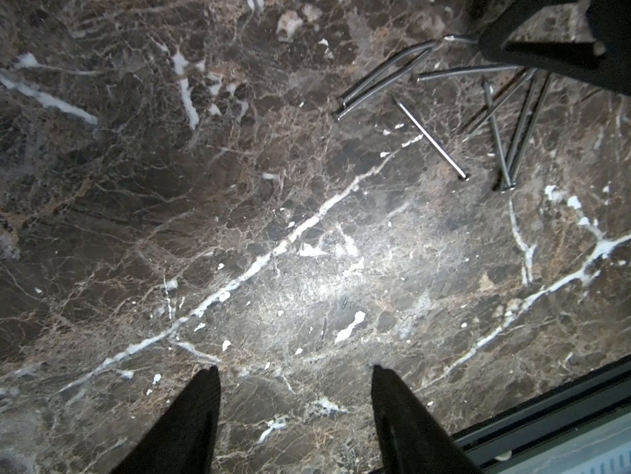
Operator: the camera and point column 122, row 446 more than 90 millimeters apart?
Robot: Yes.
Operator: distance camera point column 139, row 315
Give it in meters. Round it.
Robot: Roughly 0.17 meters from the viewpoint.
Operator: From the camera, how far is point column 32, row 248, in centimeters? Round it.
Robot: About 15 centimeters.
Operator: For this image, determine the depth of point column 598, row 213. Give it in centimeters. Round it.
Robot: Maybe 23 centimeters.
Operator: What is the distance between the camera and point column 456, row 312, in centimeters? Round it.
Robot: Approximately 22 centimeters.
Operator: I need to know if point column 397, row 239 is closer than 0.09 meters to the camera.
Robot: No.
